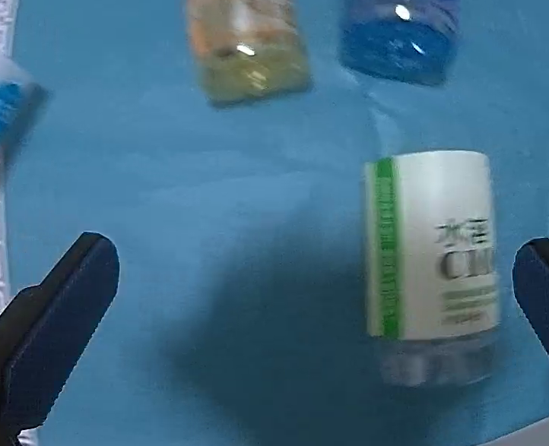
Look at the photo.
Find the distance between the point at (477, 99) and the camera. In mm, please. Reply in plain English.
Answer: The z-distance from the camera to the point at (477, 99) is 260 mm.
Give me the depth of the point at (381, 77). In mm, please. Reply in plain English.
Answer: The distance from the camera to the point at (381, 77) is 260 mm.
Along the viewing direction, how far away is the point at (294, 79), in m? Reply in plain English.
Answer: The point at (294, 79) lies at roughly 0.247 m from the camera.
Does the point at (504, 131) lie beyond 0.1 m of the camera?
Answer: Yes
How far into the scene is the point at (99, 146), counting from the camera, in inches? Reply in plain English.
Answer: The point at (99, 146) has a depth from the camera of 10.1 in.
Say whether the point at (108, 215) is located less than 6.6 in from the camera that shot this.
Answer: No
